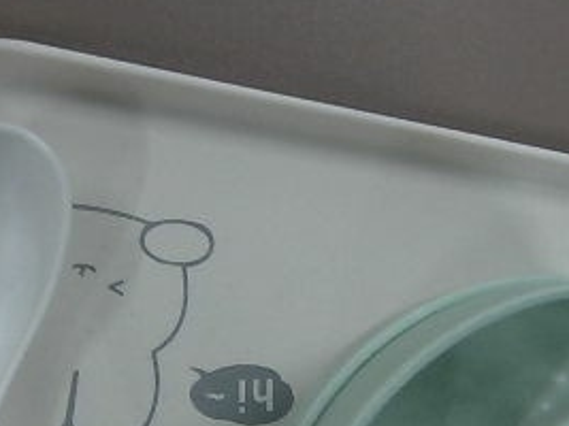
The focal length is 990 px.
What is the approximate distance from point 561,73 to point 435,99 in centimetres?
4.2

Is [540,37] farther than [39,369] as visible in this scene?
Yes

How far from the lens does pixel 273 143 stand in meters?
0.267

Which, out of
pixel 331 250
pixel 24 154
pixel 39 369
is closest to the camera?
pixel 24 154

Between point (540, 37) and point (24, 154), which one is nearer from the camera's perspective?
point (24, 154)

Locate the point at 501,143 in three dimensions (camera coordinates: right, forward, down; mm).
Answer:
(61, 281, -19)

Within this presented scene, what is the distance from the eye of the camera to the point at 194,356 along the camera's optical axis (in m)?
0.260

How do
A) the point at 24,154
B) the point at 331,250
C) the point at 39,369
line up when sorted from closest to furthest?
the point at 24,154 < the point at 39,369 < the point at 331,250

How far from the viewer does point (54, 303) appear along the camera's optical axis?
9.82 inches

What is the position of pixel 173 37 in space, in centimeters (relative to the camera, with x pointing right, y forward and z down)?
(-2.9, 26.2, -4.6)

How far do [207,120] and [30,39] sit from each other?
0.160 ft

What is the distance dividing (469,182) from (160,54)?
0.310 ft

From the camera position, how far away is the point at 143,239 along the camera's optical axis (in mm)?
257

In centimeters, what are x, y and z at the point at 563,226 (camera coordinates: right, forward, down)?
(8.3, 29.4, 0.4)

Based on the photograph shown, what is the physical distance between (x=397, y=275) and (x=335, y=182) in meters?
0.032

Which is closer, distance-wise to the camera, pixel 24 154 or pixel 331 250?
pixel 24 154

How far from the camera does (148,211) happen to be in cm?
25.7

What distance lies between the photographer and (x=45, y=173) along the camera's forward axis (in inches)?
9.05

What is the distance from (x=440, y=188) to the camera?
11.10 inches

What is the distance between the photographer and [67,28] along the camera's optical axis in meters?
0.254

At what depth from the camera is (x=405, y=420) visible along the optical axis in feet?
0.865

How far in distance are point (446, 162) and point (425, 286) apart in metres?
0.036

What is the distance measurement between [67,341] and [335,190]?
0.082 m
